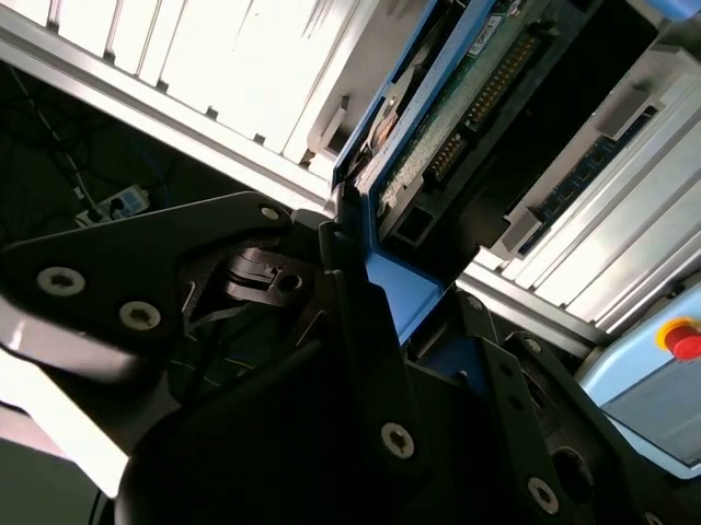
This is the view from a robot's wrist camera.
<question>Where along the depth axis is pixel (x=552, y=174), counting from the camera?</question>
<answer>approximately 341 mm</answer>
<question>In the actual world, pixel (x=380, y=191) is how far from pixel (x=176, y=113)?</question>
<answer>approximately 245 mm</answer>
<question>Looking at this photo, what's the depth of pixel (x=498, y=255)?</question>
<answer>approximately 380 mm</answer>
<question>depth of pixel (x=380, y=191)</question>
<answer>approximately 150 mm</answer>
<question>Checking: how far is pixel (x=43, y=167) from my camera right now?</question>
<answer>approximately 1206 mm</answer>
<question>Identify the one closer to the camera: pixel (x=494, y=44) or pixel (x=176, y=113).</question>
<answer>pixel (x=494, y=44)</answer>
